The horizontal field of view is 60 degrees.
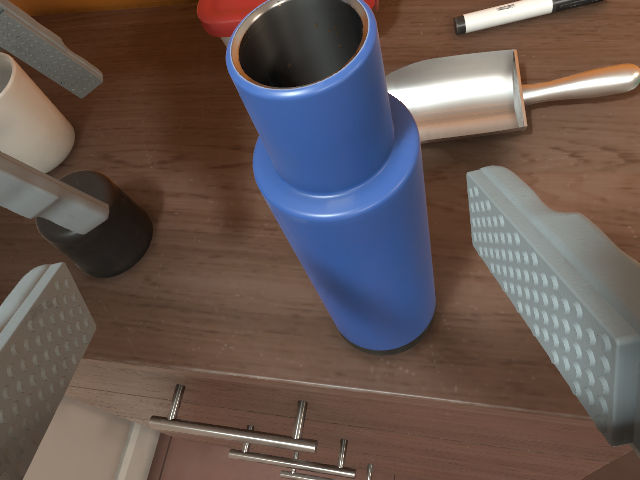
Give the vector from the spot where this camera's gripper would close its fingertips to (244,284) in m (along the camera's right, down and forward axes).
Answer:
(-0.048, 0.032, 0.299)

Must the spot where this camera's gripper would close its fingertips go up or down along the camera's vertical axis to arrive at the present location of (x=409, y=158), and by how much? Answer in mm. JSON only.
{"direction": "up", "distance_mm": 38}

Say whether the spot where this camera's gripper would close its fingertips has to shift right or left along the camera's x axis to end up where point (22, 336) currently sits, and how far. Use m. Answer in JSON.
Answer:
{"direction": "left", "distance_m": 0.051}

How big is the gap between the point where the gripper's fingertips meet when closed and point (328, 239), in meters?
0.098

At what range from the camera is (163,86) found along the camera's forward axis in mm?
580

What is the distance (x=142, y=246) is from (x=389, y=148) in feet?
1.013

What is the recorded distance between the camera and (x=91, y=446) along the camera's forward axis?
101.5 cm

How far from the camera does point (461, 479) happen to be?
2.899 feet

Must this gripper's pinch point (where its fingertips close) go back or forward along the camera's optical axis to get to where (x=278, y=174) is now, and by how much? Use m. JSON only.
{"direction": "forward", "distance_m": 0.094}

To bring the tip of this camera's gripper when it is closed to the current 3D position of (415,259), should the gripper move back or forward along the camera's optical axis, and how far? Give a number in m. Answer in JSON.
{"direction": "forward", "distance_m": 0.143}

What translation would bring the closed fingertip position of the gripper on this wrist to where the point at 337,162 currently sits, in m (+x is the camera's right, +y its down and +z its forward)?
(0.019, -0.033, 0.066)

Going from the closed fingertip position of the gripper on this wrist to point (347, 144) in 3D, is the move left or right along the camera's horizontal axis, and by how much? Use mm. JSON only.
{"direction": "right", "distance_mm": 23}

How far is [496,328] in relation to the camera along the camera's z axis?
15.09 inches

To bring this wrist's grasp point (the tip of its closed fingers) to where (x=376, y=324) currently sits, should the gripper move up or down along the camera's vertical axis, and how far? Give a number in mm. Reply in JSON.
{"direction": "down", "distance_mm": 48}

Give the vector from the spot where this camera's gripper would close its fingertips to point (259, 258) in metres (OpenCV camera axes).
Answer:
(-0.037, 0.012, 0.307)

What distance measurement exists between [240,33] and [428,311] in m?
0.227

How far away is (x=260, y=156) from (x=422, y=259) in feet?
0.355

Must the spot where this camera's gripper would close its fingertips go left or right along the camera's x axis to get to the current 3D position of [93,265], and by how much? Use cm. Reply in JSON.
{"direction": "left", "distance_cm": 17.6}

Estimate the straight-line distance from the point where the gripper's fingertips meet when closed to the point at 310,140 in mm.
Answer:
67

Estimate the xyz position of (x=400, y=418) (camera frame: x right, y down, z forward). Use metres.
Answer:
(0.074, 0.165, 0.509)
